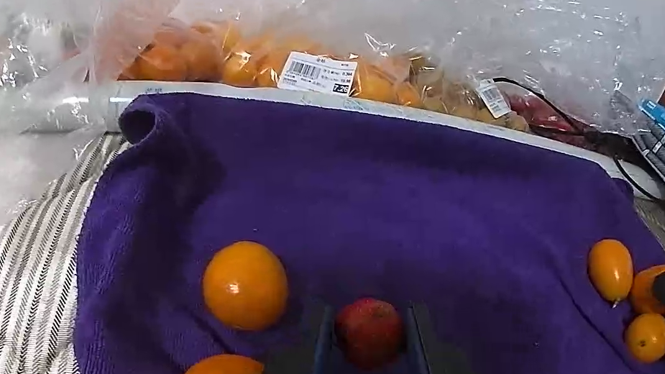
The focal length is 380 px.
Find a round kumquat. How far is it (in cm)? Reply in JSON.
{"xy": [648, 337], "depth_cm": 16.7}
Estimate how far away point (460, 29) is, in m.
0.331
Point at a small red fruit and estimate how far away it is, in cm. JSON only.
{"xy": [370, 331], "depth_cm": 11.1}
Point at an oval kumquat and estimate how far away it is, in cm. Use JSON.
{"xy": [611, 269], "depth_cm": 20.3}
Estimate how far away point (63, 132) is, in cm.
18.0
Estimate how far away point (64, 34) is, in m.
0.148
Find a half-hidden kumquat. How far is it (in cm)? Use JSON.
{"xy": [647, 287], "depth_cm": 18.9}
